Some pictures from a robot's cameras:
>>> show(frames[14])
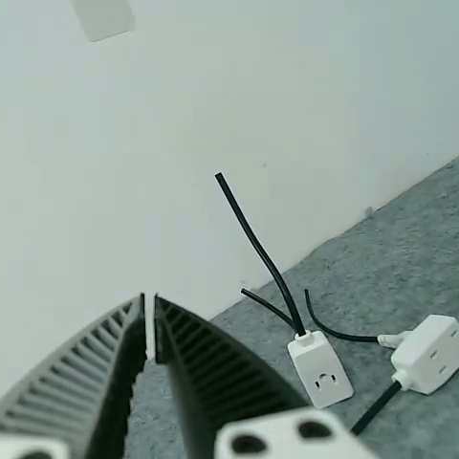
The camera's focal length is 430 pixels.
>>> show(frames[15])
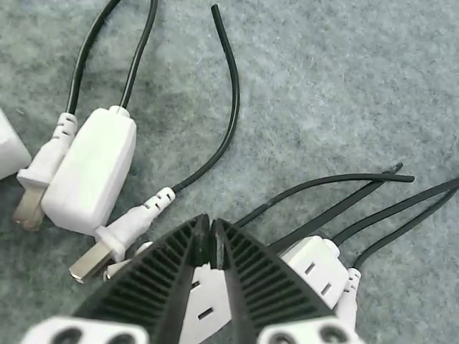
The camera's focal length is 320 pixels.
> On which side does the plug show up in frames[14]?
Right
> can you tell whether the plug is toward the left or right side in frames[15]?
Left
